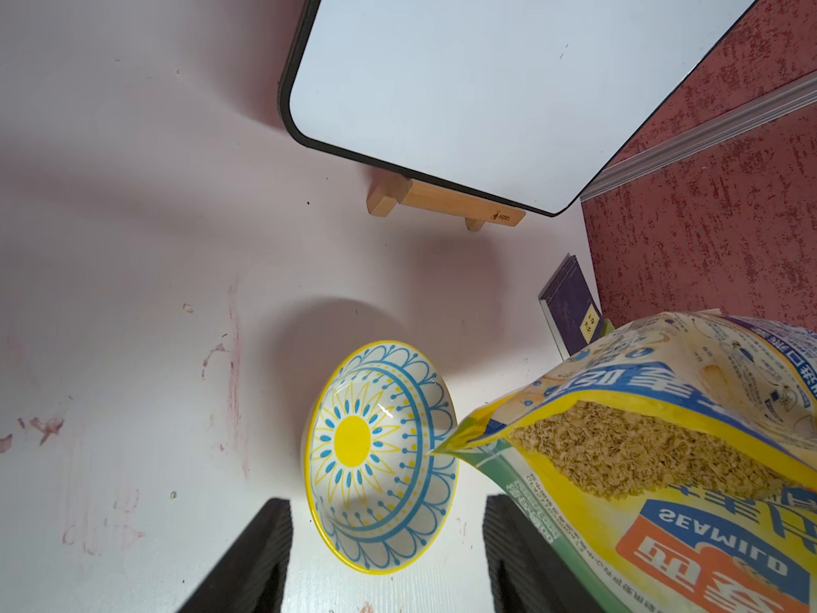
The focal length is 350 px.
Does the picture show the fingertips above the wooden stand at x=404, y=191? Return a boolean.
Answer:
False
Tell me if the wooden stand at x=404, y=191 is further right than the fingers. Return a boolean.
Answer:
True
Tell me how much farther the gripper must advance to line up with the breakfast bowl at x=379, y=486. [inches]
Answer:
4 in
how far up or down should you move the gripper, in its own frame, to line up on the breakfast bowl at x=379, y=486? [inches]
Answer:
Down 5 in
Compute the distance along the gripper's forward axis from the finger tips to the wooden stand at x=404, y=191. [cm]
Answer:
22 cm
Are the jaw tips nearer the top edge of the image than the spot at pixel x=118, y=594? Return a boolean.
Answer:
True
